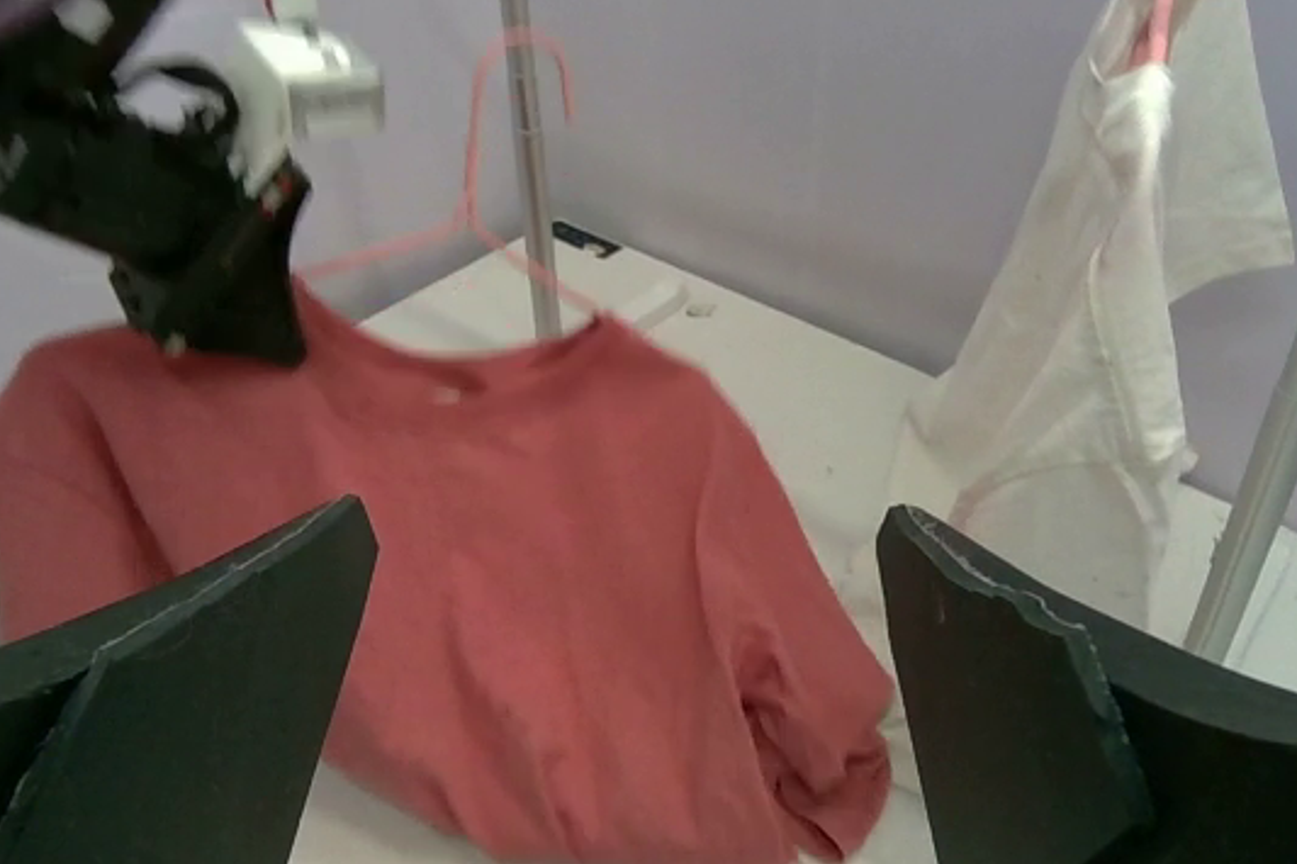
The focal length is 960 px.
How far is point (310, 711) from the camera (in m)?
0.13
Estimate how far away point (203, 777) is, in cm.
9.8
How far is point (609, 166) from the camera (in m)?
1.07
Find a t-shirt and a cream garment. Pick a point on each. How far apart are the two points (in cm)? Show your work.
T-shirt: at (609, 668), depth ≈ 56.2 cm
Cream garment: at (1047, 449), depth ≈ 36.2 cm
Difference across the image ≈ 22.3 cm
Depth difference = 56.2 − 36.2 = 20.0 cm
Straight-line distance = √(difference across the image² + depth difference²) = √(22.3² + 20.0²) = 30.0 cm
